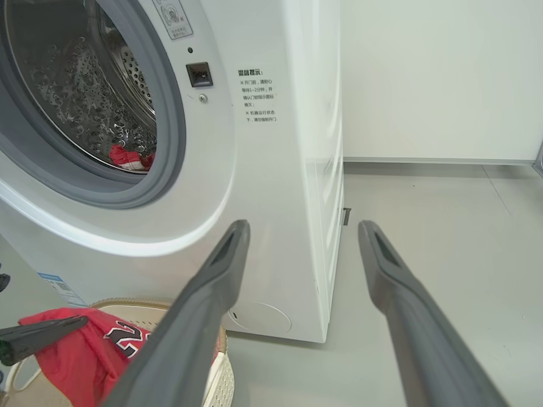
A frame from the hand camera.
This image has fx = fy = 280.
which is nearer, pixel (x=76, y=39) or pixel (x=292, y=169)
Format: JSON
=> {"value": "pixel (x=292, y=169)"}
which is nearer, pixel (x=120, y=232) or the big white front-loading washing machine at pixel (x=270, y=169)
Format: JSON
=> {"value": "big white front-loading washing machine at pixel (x=270, y=169)"}
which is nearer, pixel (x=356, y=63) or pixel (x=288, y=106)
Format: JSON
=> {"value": "pixel (x=288, y=106)"}
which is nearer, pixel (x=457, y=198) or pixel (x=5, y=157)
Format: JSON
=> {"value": "pixel (x=5, y=157)"}
